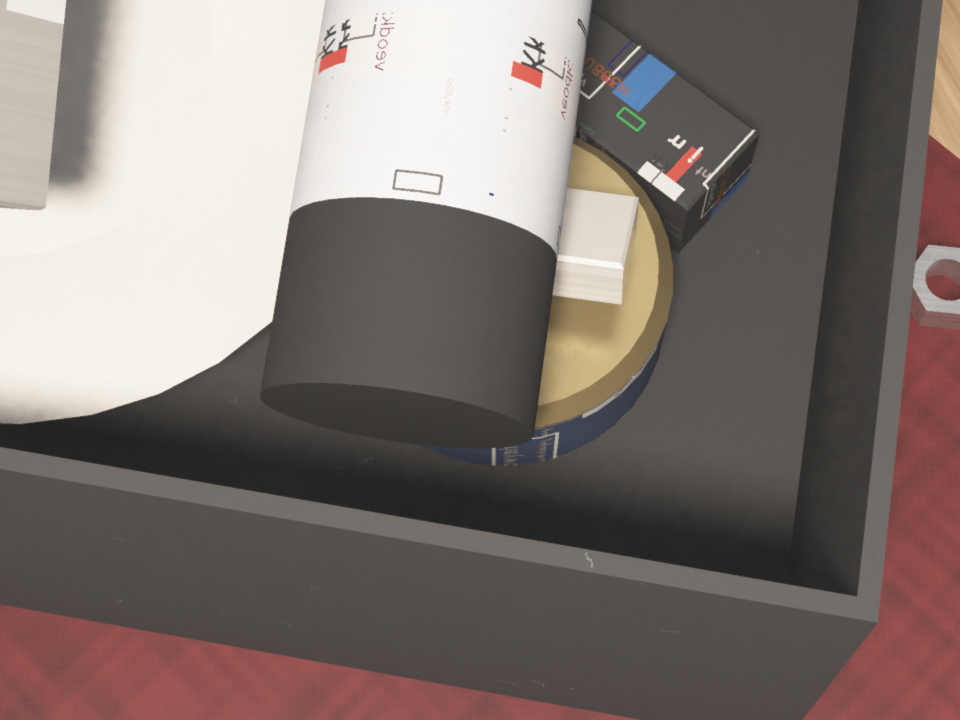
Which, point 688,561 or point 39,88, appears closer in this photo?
point 39,88

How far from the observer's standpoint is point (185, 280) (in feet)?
1.55

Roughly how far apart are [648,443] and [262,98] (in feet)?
0.44

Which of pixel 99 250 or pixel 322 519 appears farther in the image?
pixel 99 250

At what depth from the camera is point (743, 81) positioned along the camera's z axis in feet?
1.74

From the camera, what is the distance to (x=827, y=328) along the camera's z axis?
480 mm

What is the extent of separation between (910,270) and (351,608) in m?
0.14

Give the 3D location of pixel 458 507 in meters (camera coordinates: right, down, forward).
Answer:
(-0.005, 0.038, 0.484)

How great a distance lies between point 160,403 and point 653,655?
159 millimetres

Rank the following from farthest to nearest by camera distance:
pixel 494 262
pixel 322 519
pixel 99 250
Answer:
1. pixel 99 250
2. pixel 494 262
3. pixel 322 519

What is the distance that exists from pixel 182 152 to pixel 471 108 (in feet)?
0.38

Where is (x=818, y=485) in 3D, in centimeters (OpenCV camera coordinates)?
(7.9, 2.9, 44.4)

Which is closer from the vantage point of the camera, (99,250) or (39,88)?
(39,88)

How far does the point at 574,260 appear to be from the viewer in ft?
1.46

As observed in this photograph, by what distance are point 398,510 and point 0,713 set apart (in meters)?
0.11

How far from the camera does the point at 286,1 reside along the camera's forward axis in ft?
1.62

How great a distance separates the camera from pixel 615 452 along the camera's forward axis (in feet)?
1.61

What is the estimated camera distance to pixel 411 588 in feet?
1.28

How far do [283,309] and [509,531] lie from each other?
4.26 inches

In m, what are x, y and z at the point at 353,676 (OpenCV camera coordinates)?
(-0.031, 0.079, 0.471)

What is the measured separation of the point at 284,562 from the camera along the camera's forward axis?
1.281ft

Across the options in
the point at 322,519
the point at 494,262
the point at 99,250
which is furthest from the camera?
the point at 99,250

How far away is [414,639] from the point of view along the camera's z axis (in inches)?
17.00
